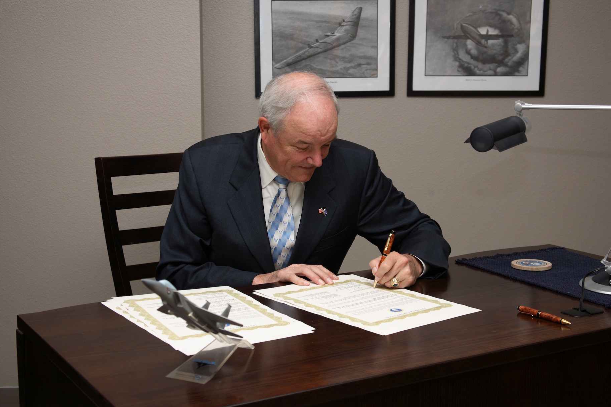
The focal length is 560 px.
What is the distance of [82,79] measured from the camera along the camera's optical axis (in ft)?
8.46

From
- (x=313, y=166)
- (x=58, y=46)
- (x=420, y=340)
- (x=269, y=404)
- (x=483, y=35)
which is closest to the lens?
(x=269, y=404)

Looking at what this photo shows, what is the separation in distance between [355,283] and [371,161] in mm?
613

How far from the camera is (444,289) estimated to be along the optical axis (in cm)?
157

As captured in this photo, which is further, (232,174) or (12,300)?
(12,300)

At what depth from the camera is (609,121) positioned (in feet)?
10.9

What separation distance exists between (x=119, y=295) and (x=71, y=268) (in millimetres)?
704

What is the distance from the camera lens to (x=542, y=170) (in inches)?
130

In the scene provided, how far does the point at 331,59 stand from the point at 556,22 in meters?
1.33

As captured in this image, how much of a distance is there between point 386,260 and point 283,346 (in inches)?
22.3

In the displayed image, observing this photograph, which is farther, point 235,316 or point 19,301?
point 19,301

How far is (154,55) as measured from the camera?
103 inches

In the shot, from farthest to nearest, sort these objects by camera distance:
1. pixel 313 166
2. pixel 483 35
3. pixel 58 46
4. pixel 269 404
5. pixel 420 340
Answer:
pixel 483 35 > pixel 58 46 > pixel 313 166 > pixel 420 340 > pixel 269 404

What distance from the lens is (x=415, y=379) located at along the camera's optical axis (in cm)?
101

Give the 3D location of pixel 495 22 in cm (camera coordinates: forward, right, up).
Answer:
(309, 105, 100)

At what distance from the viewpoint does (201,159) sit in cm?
193

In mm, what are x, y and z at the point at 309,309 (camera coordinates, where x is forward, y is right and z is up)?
(1339, 9, -254)

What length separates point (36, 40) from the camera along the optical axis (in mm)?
2541

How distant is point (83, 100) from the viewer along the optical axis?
2.59 m

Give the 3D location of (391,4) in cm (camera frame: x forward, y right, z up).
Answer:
(298, 46, 106)

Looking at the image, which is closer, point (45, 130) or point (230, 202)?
point (230, 202)

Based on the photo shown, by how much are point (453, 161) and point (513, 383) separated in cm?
218

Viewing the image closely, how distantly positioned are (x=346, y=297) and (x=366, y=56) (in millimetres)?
1880
